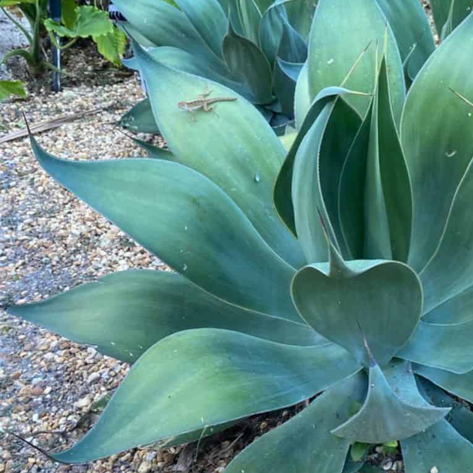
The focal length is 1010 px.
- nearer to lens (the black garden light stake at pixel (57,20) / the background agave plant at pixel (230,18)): The background agave plant.
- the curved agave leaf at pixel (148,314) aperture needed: 0.12 m.
